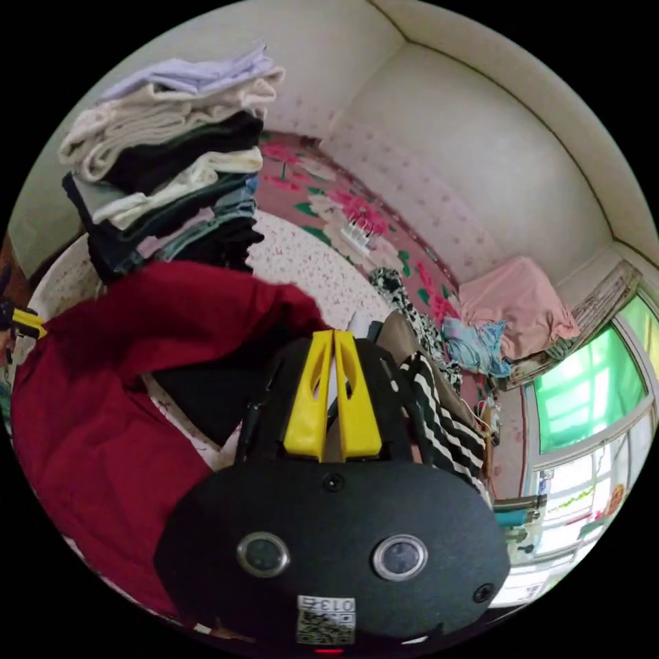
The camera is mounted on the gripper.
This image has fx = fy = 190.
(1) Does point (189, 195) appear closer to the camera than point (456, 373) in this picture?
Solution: yes
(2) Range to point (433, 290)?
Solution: approx. 1328 millimetres
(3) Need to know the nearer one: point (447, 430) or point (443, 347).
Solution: point (447, 430)
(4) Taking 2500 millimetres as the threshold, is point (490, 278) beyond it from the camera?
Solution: no
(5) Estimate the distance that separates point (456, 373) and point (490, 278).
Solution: approx. 1347 millimetres
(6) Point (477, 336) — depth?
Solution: approx. 1093 millimetres
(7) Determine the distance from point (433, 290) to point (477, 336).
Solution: approx. 474 millimetres
